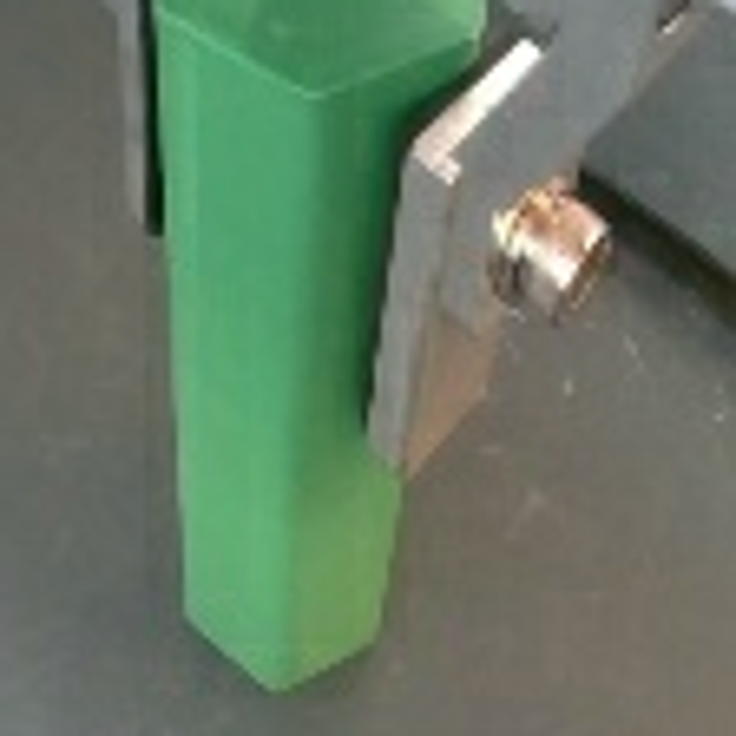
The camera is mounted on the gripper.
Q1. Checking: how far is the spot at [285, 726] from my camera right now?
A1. 181 millimetres.

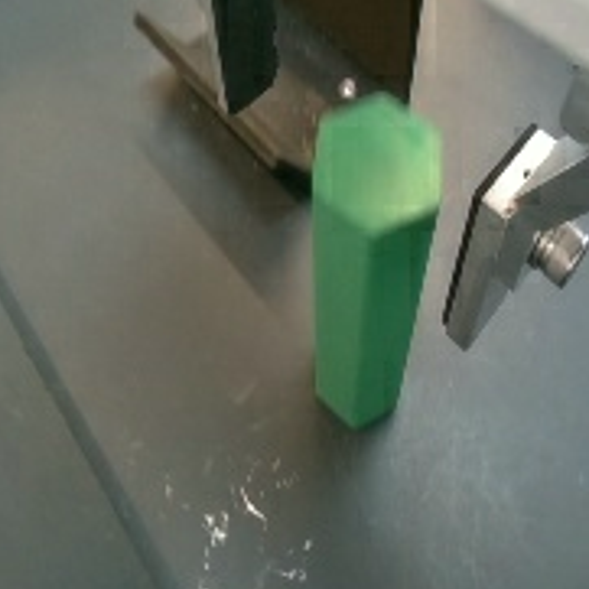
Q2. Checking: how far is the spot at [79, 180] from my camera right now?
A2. 285 millimetres.

